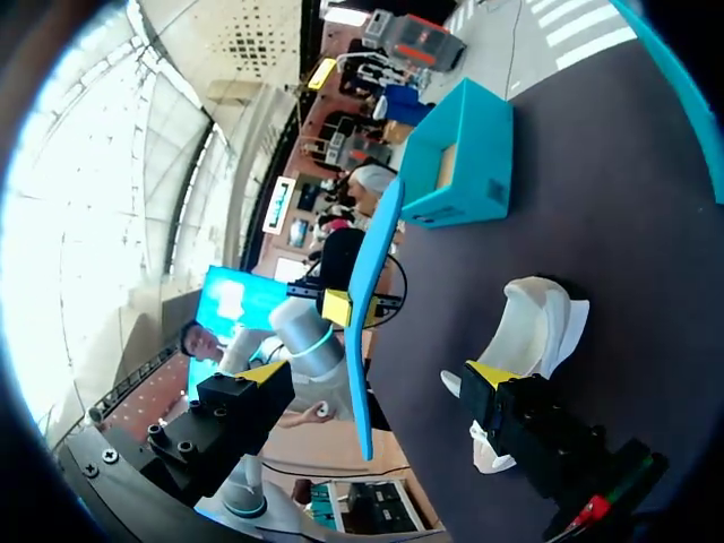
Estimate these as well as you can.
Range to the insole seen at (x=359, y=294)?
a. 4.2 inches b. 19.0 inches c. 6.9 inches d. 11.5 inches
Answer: c
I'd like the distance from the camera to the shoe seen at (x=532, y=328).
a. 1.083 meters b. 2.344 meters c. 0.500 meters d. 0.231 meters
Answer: d
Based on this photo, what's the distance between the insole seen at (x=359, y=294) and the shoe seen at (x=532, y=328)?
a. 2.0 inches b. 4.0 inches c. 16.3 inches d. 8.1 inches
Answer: d
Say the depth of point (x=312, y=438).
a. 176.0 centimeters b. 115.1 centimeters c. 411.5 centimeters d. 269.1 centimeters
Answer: d
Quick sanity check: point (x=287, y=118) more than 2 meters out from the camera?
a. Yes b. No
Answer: a
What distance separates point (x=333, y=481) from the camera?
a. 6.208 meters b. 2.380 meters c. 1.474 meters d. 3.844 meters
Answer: c
